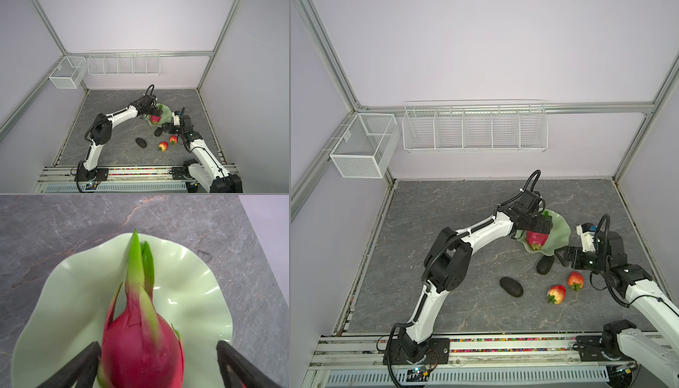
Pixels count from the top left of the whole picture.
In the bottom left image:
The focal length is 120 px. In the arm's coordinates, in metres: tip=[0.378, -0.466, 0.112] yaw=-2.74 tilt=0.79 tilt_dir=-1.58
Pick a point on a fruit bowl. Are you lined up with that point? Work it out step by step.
Fruit bowl: pixel (68, 306)
Spot straight below the gripper: (154, 349)
Gap right in the picture ≈ -0.073 m
Gap up in the picture ≈ 0.033 m
Picture right, in the arm's axes = (cos(yaw), sin(yaw)) = (cos(-2.74), sin(-2.74)) = (-0.920, -0.391)
Picture up, in the arm's axes = (-sin(yaw), cos(yaw)) = (0.391, -0.920)
Move = gap right × picture right + gap up × picture up = -0.073 × (-0.920, -0.391) + 0.033 × (0.391, -0.920) = (0.080, -0.002) m
Goal = tip + move = (0.378, -0.466) + (0.080, -0.002) = (0.458, -0.468) m
Length of the move = √(0.080² + (-0.002)²) = 0.080 m
Lined up (within 0.02 m)? 0.080 ≥ 0.02, so no
